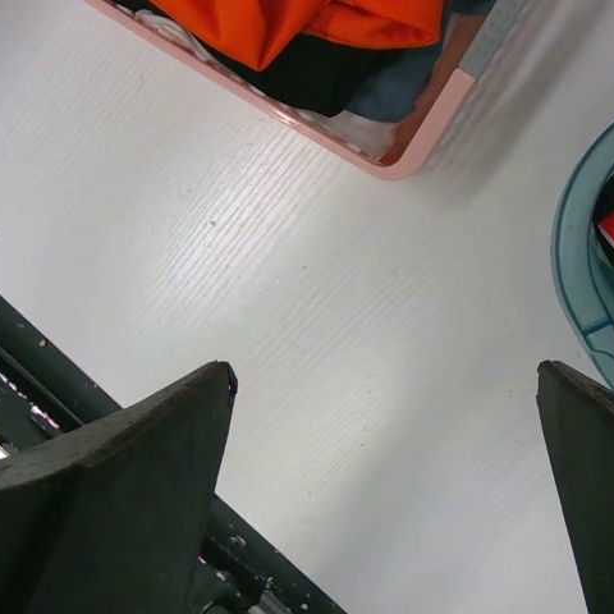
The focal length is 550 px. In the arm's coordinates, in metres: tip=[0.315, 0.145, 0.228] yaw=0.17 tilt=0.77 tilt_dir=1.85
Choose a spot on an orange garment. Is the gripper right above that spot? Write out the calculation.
Orange garment: pixel (246, 26)
Where the gripper would land: (421, 294)
Error right in the picture: about -0.081 m
Error up in the picture: about 0.138 m
Picture right, in the arm's axes = (cos(yaw), sin(yaw)) = (cos(0.17), sin(0.17)) = (0.986, 0.169)
Picture up, in the arm's axes = (-sin(yaw), cos(yaw)) = (-0.169, 0.986)
Move = error right * picture right + error up * picture up = -0.081 * (0.986, 0.169) + 0.138 * (-0.169, 0.986) = (-0.103, 0.122) m
New position = tip + move = (0.315, 0.145) + (-0.103, 0.122) = (0.212, 0.267) m
Distance to move = sqrt((-0.103)^2 + 0.122^2) = 0.160 m
Lined up (within 0.02 m)? 0.160 >= 0.02, so no
